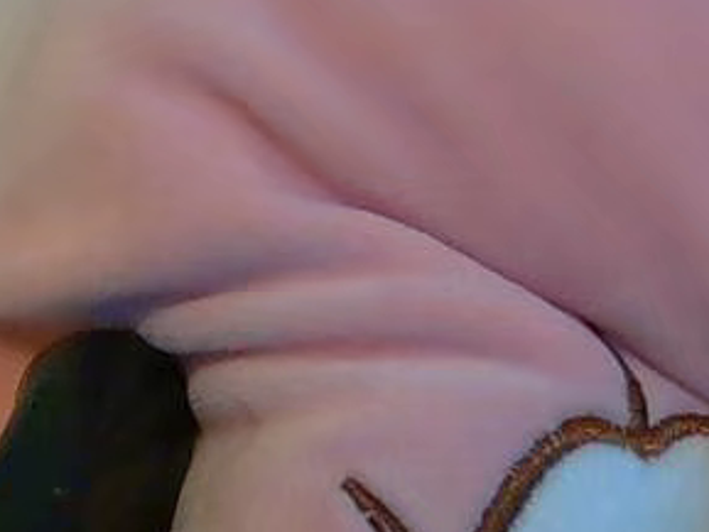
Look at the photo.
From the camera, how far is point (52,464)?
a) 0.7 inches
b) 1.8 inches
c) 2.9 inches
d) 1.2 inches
c)

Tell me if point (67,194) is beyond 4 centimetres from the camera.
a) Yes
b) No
a)

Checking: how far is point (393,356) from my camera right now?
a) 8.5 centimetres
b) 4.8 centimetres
a)

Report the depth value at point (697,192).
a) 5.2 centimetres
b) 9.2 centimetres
b)

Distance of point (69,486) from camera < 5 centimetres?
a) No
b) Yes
a)

